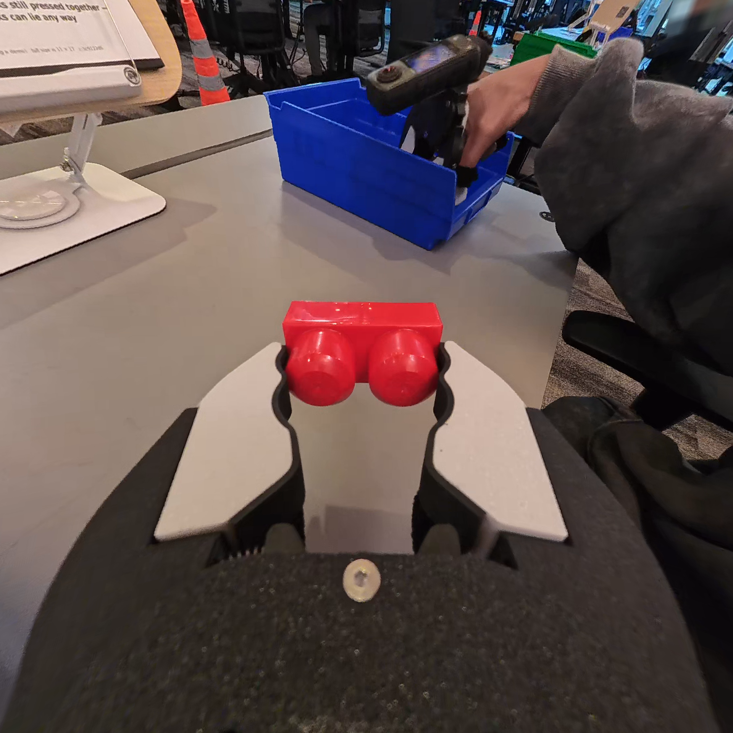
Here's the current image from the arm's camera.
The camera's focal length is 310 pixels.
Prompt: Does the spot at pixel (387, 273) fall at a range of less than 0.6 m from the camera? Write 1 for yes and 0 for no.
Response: 1

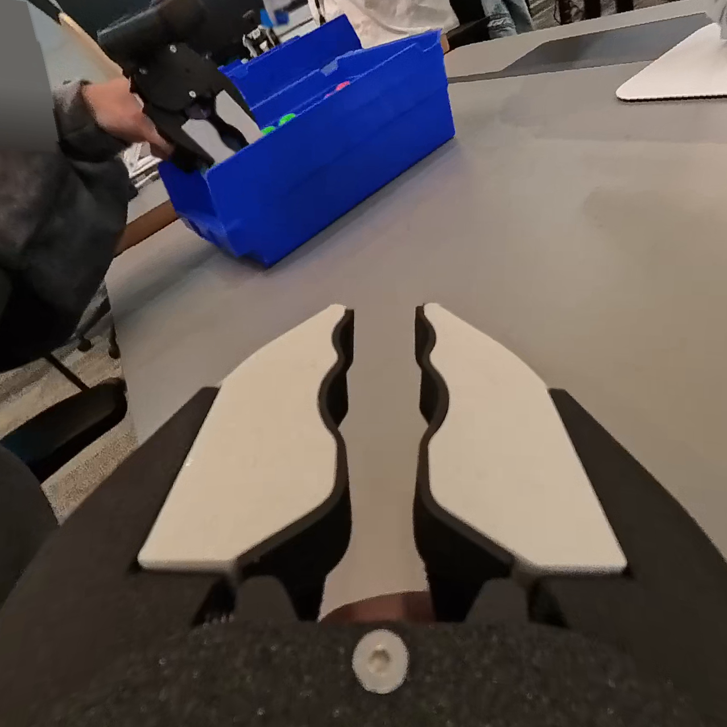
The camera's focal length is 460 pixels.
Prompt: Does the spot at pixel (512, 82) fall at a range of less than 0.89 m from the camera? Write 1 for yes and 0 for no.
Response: 1

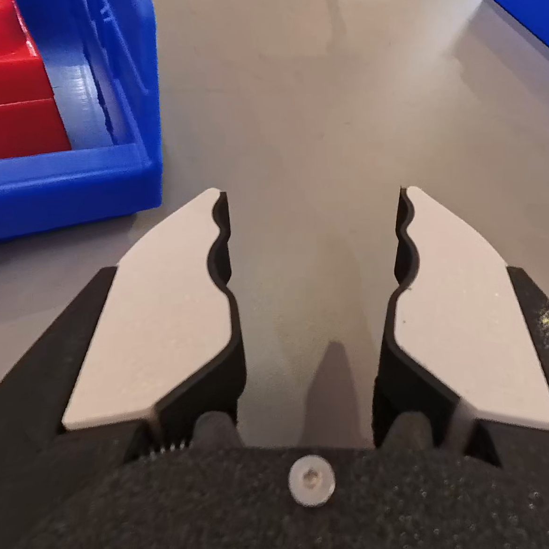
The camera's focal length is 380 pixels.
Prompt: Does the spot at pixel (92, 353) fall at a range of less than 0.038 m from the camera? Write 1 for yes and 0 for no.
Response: 0

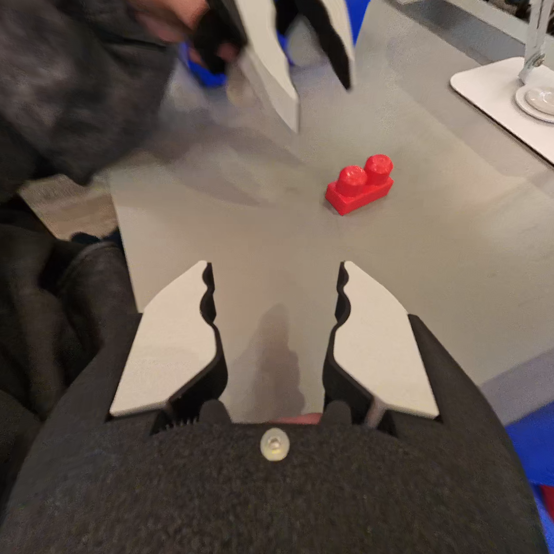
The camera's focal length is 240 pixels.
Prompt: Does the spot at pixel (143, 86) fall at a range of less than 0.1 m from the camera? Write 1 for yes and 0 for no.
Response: 0

